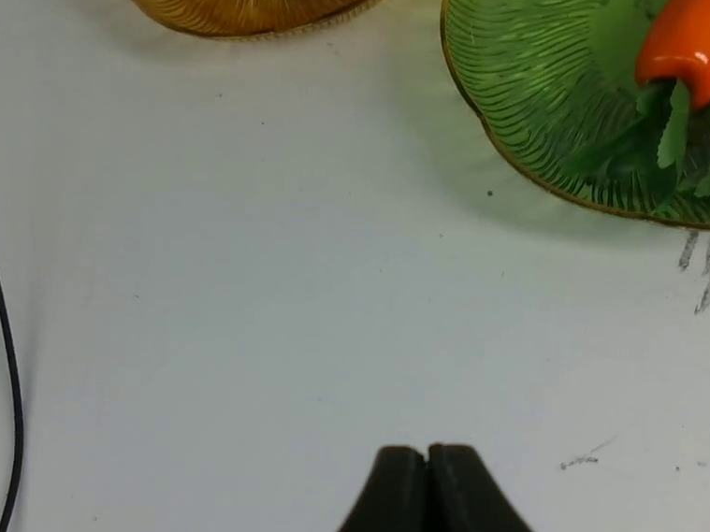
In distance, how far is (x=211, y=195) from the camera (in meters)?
0.43

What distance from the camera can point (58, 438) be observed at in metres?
0.39

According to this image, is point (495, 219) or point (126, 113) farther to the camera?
point (126, 113)

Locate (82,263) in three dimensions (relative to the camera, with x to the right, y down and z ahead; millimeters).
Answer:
(-135, -1, 429)

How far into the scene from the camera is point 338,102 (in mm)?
431

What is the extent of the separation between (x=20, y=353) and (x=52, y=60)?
0.587 feet

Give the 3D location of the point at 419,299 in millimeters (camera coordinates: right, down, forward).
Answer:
(28, 15, 371)

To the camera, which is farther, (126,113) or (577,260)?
(126,113)

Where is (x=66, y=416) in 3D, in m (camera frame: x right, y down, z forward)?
(-0.131, 0.069, 0.394)

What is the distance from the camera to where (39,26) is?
513mm

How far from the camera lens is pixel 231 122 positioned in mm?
442

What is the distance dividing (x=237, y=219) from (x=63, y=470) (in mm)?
138

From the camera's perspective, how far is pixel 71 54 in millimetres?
496

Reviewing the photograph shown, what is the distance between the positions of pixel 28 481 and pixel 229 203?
6.15 inches

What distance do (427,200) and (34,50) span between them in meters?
0.26

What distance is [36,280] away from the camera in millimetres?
433

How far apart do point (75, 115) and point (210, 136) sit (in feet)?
0.28

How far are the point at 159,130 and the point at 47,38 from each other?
0.11 metres

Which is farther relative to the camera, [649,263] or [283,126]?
[283,126]

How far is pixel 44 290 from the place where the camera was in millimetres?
429

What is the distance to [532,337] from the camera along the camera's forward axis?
0.35 meters
